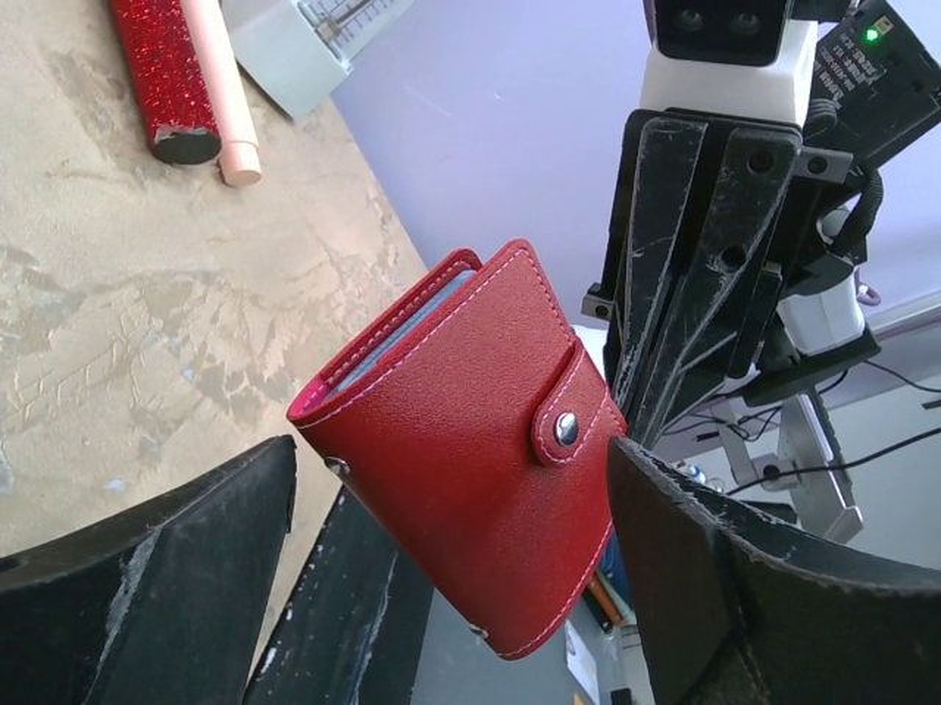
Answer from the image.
On a slide of this picture viewed from its printed side, which way from the wallet is the red glittery microphone, right or left?
A) left B) right
A)
Taking error as where the robot ended minus where it should be, in image x increasing rightward: if it should be at the red glittery microphone but ended at the wallet, is the error positive or negative?
A) positive B) negative
A)
At a constant speed, which of the red glittery microphone or the wallet would the camera reach later if heading straight for it?
A) the wallet B) the red glittery microphone
B)
Would the red glittery microphone need a longer hook than the wallet to pull it in to the camera?
A) no B) yes
B)
